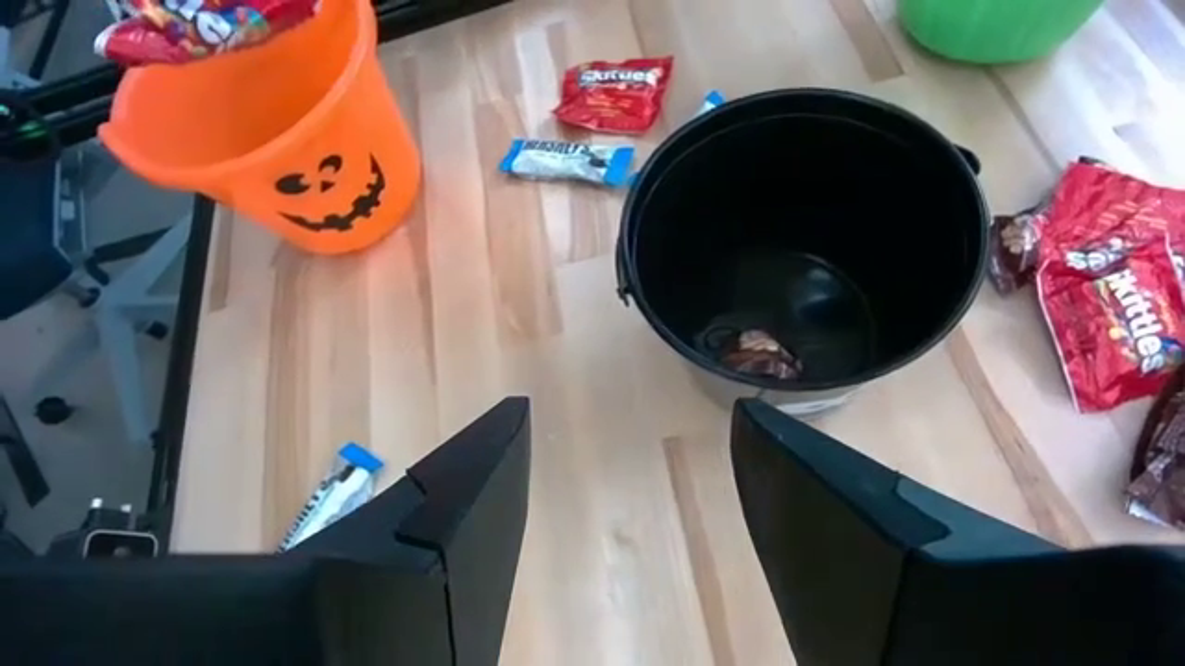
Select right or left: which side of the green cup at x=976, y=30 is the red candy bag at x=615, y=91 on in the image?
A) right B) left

B) left

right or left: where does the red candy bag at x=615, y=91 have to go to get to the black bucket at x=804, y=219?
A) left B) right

B) right

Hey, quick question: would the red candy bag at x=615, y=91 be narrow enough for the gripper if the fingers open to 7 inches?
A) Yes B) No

A) Yes

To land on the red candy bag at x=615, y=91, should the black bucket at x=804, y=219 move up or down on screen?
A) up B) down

A) up

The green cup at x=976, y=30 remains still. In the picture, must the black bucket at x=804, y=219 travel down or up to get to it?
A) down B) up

B) up

